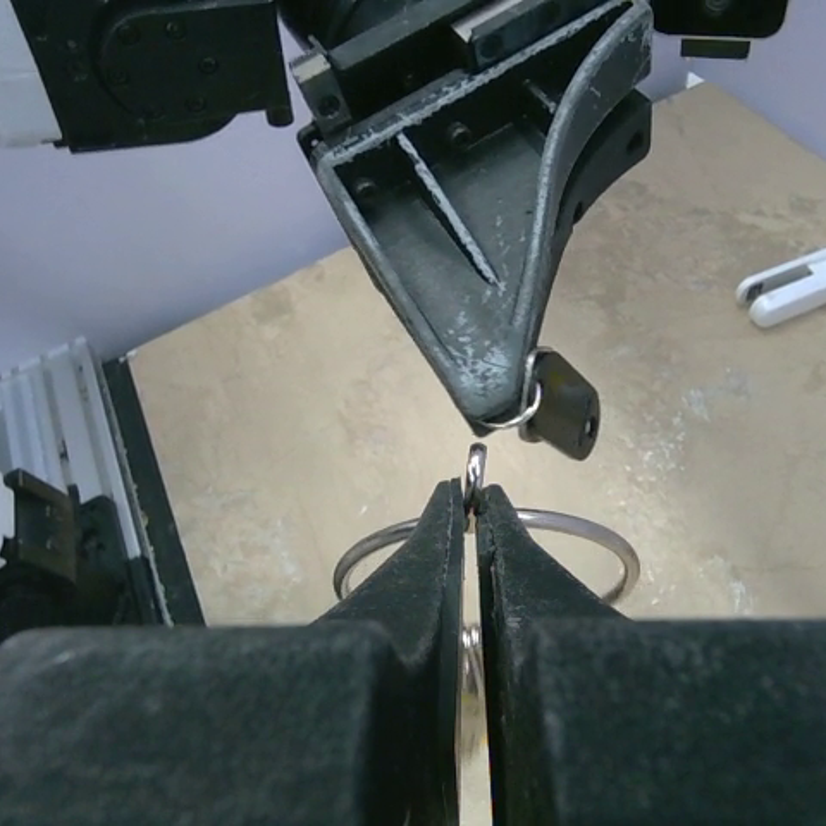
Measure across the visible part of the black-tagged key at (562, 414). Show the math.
Physical span: about 2.2 cm
Edge pixels: (557, 448), (571, 367)
Apparent span = sqrt((571 - 557)^2 + (448 - 367)^2) = 82 px
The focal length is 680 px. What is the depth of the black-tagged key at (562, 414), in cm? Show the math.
Distance = focal length * physical span / apparent span = 680 * 2.2 / 82 = 18.2 cm
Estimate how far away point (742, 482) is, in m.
0.51
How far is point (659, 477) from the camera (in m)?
0.52
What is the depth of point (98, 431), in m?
0.62
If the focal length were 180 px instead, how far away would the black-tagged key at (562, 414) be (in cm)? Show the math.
Distance = focal length * physical span / apparent span = 180 * 2.2 / 82 = 4.8 cm
